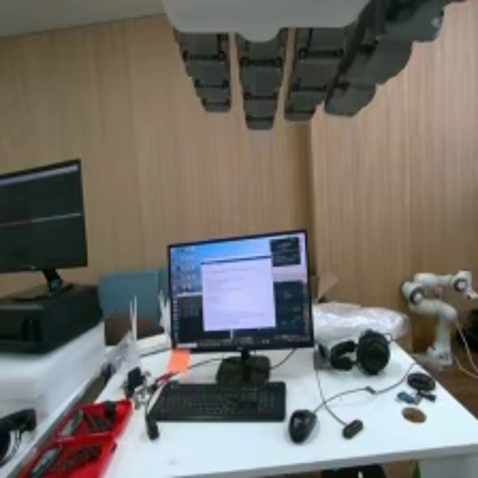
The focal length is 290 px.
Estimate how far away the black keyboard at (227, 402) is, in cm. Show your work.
True span ≈ 42.4 cm
Edges: (156, 402), (284, 402)
Apparent span = 284 - 156 = 128 px
Depth = focal length × true span / apparent span = 290 × 42.4 / 128 = 96.1 cm
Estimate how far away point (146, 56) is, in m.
2.56
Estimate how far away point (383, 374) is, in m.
1.00
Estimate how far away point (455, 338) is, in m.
2.77
